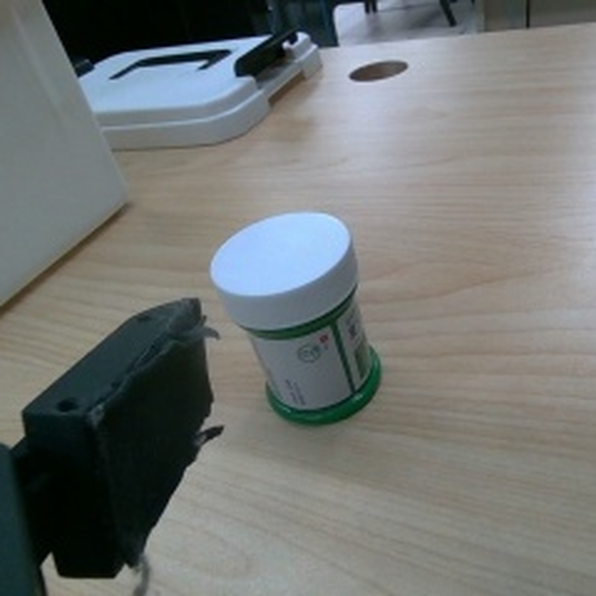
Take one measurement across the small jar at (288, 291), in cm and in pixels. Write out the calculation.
True size ≈ 6.4 cm
Edge pixels: (272, 216), (317, 422)
Size in pixels = √((317 − 272)² + (422 − 216)²) = 211 px
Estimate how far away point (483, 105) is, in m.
0.344
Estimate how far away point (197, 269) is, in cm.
25.1
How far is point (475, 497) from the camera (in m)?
0.139
